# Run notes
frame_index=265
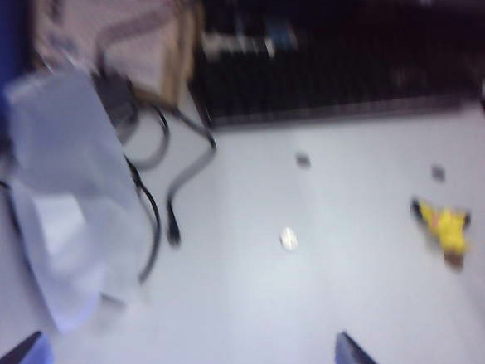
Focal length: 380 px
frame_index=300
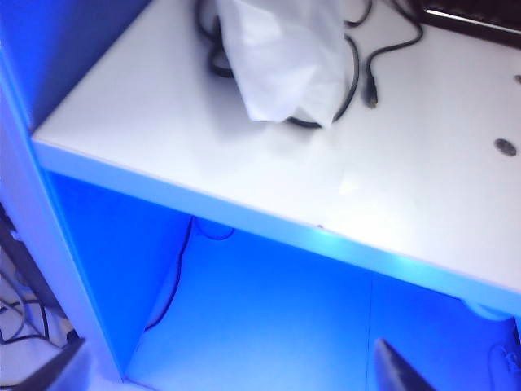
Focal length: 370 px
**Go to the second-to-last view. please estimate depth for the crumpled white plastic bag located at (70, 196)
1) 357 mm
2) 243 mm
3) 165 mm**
1

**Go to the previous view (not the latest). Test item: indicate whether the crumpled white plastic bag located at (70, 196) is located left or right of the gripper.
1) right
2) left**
2

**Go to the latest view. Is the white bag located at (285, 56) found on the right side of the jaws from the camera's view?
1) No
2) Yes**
2

